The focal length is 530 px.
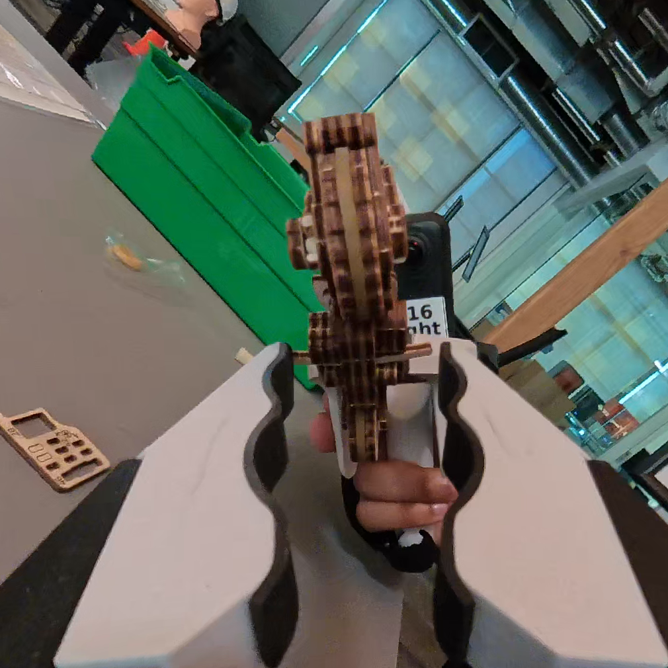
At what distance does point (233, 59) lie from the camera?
319.3 centimetres

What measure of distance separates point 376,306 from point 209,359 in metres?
0.263

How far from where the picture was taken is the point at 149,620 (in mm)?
65

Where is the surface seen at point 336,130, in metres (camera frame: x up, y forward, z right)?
(0.041, 0.118, 0.001)

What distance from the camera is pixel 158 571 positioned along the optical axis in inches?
2.82

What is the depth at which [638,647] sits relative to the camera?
0.057 meters

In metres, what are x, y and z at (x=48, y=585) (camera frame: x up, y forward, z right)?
(-0.034, 0.070, -0.038)

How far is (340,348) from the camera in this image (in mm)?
140

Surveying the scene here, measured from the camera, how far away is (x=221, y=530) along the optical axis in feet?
0.255

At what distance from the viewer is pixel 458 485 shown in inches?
4.17

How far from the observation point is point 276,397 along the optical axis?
0.111 metres

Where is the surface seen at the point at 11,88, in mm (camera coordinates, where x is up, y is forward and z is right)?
(185, 464, -247)

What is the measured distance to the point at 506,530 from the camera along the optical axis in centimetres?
7.5
